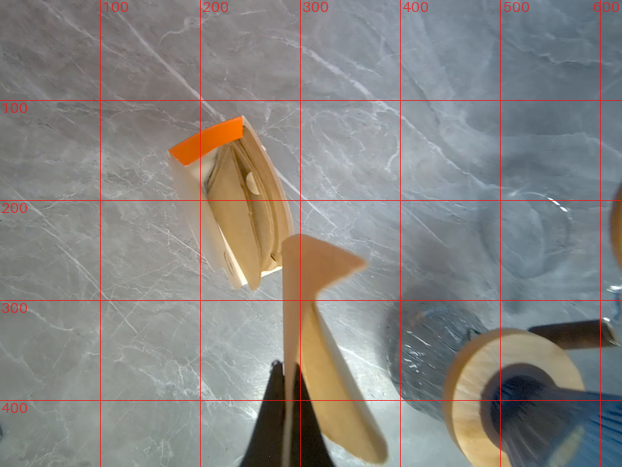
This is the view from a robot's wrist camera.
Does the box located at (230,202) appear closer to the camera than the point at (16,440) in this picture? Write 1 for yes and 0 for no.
1

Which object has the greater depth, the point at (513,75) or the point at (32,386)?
The point at (513,75).

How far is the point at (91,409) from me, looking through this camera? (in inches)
10.2 in.

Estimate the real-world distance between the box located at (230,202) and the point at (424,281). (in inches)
9.1 in.

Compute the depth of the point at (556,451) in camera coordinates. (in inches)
5.5 in.

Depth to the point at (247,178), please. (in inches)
7.6 in.

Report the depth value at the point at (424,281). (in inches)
12.1 in.

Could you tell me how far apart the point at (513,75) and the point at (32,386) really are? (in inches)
24.2 in.

